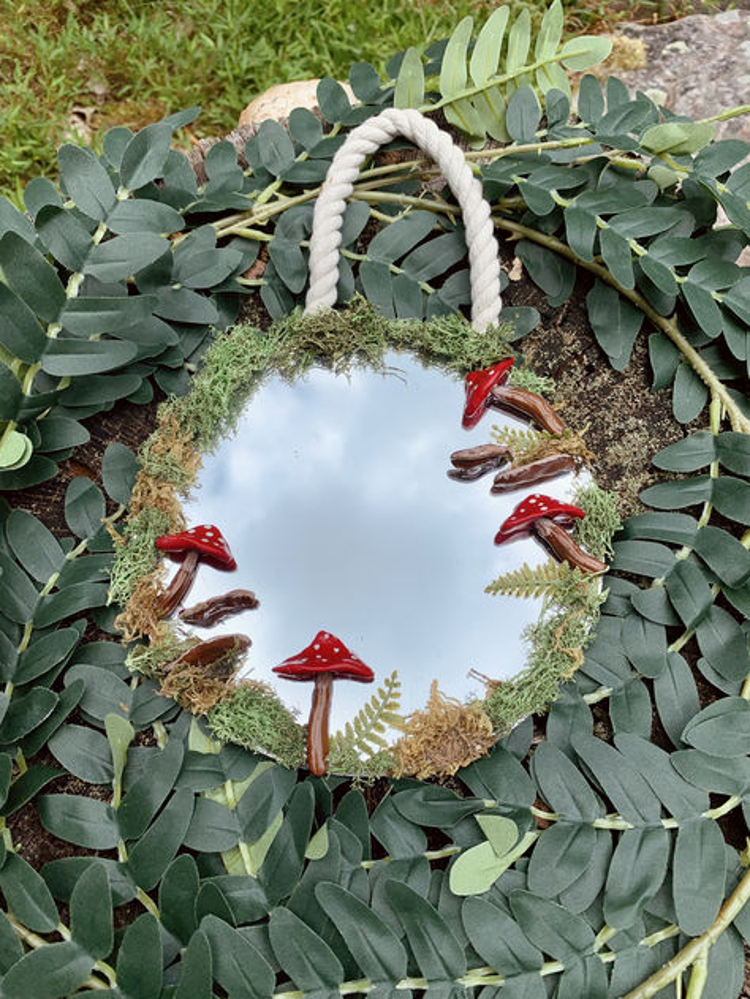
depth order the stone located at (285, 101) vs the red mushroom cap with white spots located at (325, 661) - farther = stone
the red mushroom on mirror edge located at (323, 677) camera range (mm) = 566
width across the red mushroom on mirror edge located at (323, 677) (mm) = 38
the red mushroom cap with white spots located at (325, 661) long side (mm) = 37
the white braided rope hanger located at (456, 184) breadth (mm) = 83
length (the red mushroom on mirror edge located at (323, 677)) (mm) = 55
